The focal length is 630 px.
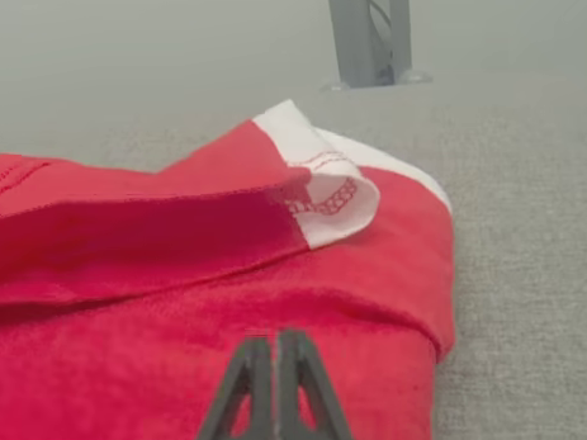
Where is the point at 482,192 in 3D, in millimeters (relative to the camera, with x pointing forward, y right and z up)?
(227, 67, 9)

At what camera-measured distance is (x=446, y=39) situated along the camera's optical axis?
601 mm

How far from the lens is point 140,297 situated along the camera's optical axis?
0.14 metres

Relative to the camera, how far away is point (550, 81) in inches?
11.42

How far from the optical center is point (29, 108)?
0.71 meters

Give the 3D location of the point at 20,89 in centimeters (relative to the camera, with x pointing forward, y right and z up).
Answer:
(69.6, -30.0, 14.3)

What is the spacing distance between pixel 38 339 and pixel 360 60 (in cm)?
53.7

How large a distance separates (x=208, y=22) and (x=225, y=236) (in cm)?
51.0

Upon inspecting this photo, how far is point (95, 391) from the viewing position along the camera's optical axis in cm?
12.4

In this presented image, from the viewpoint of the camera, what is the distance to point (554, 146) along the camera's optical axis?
244mm

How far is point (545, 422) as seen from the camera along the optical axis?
145mm

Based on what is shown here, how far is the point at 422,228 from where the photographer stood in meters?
0.17

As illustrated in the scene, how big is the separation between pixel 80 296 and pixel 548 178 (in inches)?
6.53

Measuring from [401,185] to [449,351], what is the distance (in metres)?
0.05

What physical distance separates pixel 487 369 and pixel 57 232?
0.11m

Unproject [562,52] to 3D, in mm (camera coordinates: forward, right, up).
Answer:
(586, 239, 147)

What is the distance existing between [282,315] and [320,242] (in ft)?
0.07

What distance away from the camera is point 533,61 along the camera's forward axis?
597 millimetres
